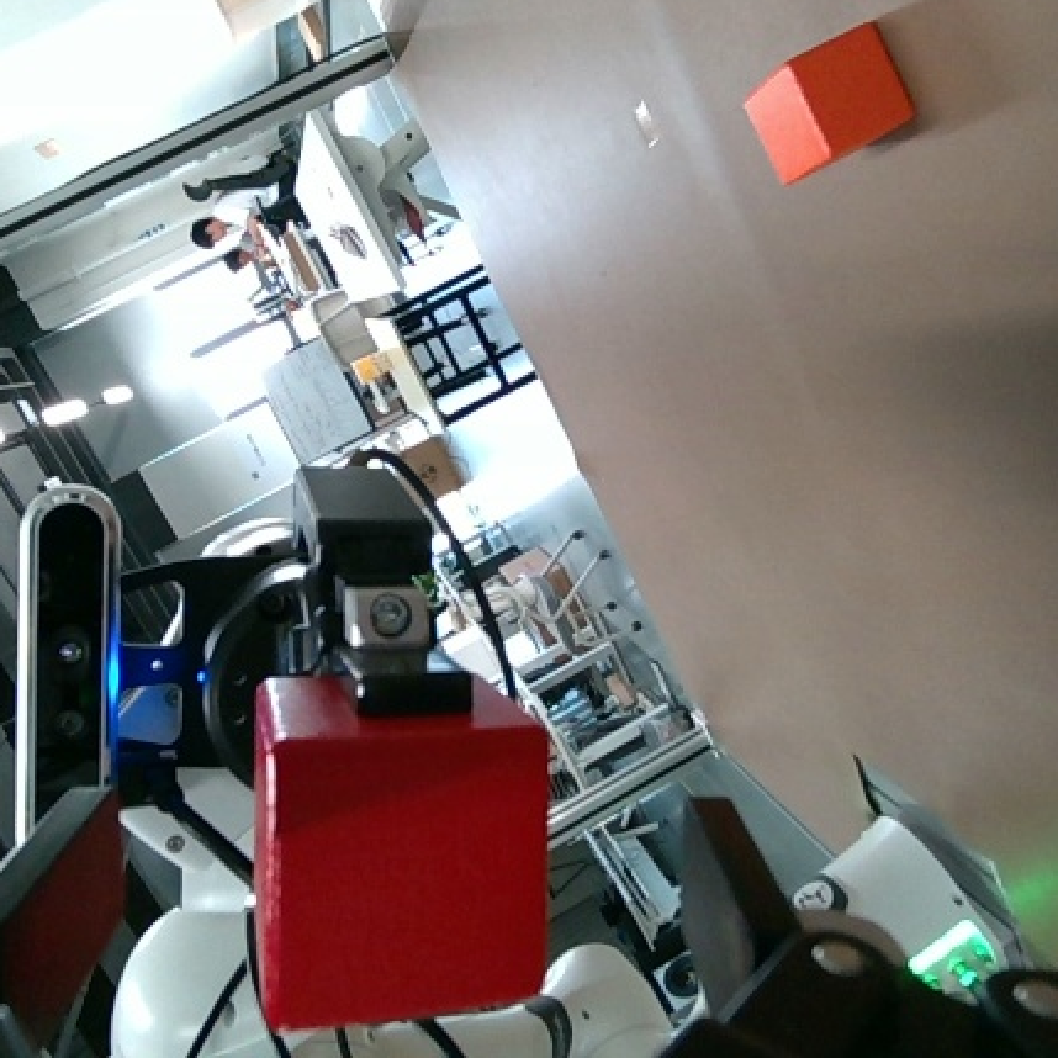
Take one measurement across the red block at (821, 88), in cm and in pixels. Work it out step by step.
Real size ≈ 4.9 cm
Edges: (804, 54), (852, 152)
Size in the image = √((852 - 804)² + (152 - 54)²) = 109 px
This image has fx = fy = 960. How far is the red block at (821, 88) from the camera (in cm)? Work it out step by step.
Depth = focal length · real size / size in the image = 960 · 4.9 / 109 = 43.2 cm
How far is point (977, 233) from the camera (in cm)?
43.7
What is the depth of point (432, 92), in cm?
116.5
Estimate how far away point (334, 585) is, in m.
0.272
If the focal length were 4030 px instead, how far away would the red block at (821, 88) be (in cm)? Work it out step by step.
Depth = focal length · real size / size in the image = 4030 · 4.9 / 109 = 181.2 cm
